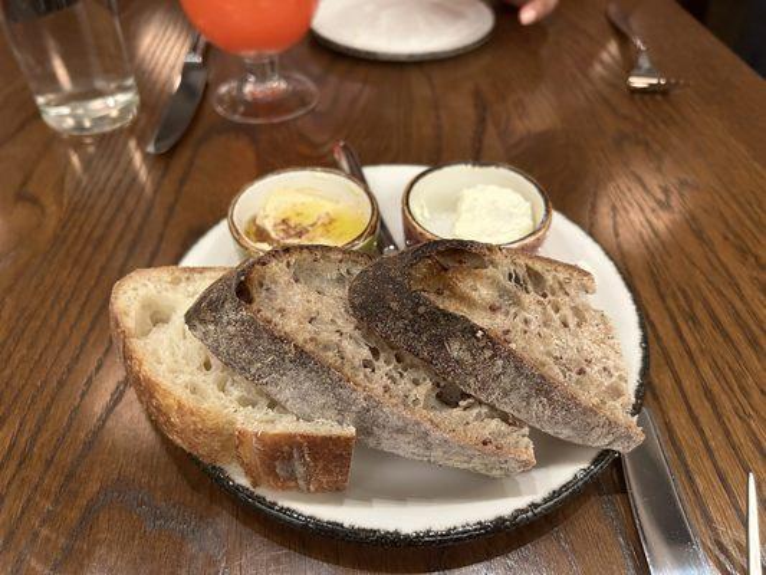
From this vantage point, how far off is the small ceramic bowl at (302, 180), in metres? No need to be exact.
0.56 metres.
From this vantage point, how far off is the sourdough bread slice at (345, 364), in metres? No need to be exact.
0.43 metres.
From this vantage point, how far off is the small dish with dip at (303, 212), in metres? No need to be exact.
0.55 metres.
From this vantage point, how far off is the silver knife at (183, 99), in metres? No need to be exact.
0.69 metres.
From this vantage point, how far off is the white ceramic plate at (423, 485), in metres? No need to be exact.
0.44 metres.
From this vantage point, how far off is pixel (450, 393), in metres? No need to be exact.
0.44 metres.
